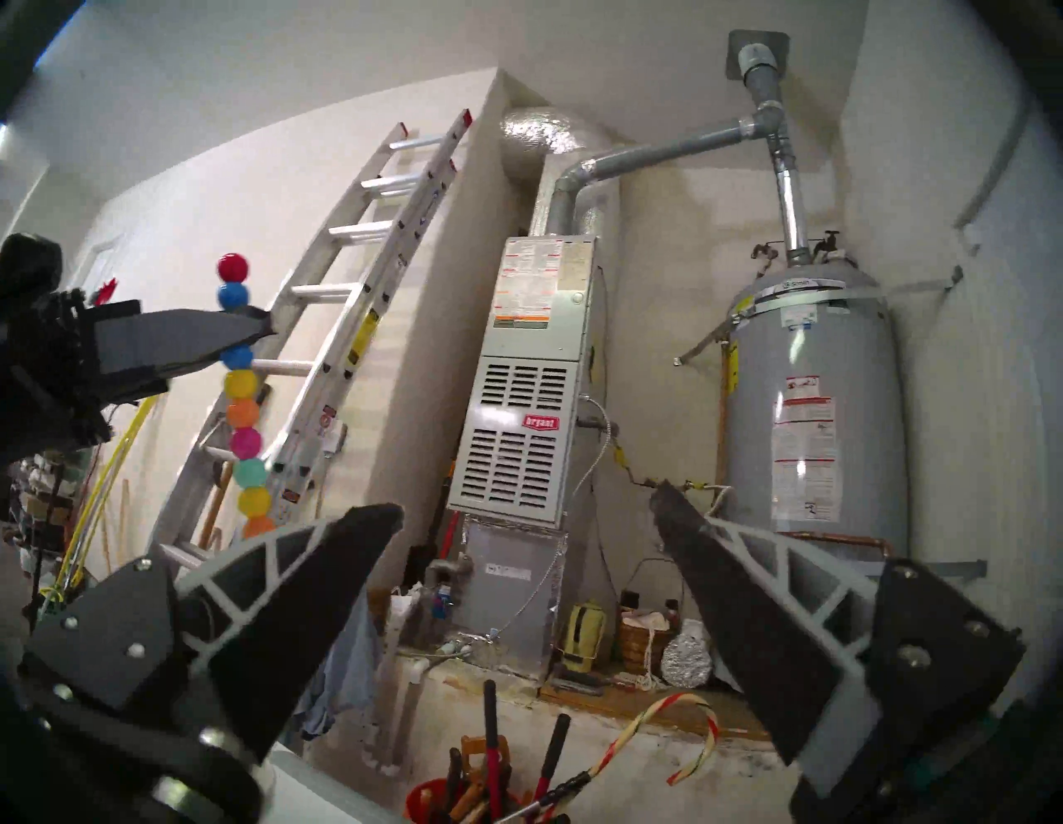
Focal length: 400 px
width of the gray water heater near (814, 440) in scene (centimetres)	58.7
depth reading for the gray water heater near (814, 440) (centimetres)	115.1
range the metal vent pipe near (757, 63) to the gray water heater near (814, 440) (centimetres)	168.4
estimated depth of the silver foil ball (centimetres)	120.5
